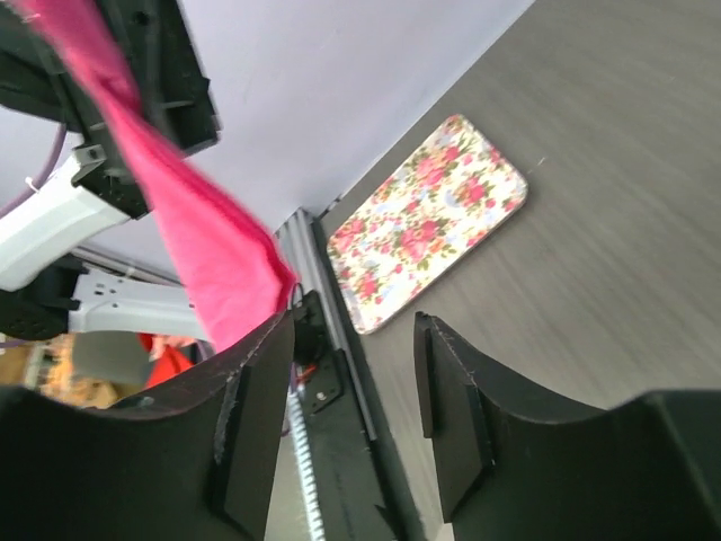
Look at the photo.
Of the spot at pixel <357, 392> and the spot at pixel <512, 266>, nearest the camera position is the spot at pixel <512, 266>.
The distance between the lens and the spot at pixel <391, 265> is 63.9 centimetres.
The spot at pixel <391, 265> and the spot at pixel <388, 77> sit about 32.9 centimetres from each other.
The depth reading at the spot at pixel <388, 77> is 73.3 centimetres.
